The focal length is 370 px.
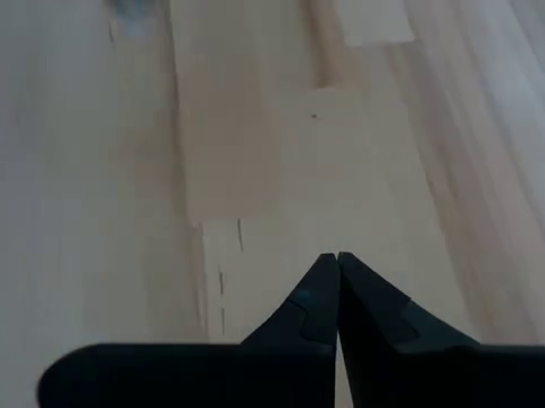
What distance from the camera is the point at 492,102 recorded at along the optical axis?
19.1 cm

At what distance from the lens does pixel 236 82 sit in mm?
191

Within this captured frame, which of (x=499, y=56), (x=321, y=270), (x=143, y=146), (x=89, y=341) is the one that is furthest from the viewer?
(x=499, y=56)

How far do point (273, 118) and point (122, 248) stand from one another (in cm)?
9.1

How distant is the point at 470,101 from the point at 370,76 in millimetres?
56

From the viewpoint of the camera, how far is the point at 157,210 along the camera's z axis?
0.165 m

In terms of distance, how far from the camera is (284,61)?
7.74 inches

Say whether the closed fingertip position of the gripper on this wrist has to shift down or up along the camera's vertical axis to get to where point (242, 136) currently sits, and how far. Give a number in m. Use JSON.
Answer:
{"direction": "up", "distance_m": 0.051}

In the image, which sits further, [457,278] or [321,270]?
[457,278]

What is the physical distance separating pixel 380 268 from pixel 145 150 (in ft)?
0.391

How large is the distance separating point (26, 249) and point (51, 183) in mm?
30

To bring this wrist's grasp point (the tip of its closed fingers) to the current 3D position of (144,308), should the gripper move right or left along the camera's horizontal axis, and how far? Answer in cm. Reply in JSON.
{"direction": "left", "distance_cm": 7.0}

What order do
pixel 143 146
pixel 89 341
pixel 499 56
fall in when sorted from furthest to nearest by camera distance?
pixel 499 56, pixel 143 146, pixel 89 341

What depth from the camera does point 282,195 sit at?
0.168m

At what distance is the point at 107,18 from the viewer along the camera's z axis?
203 millimetres

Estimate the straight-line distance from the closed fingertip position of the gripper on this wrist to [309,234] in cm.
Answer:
5.5

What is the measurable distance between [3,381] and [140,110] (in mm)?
122

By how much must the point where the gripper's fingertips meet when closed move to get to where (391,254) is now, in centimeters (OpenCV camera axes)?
(3.3, 0.3, 5.1)

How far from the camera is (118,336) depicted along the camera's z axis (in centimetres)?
14.6

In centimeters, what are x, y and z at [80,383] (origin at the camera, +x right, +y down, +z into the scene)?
(-1.9, 1.8, 3.7)

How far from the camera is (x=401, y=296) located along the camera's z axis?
0.074 meters

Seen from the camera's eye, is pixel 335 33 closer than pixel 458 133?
No

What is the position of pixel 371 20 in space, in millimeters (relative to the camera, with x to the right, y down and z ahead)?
(58, -106, 209)

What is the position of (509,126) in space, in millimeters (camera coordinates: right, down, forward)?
(126, -41, 186)

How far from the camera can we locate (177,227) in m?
0.162

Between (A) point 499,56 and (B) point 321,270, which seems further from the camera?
(A) point 499,56

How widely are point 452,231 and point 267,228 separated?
3.35 inches
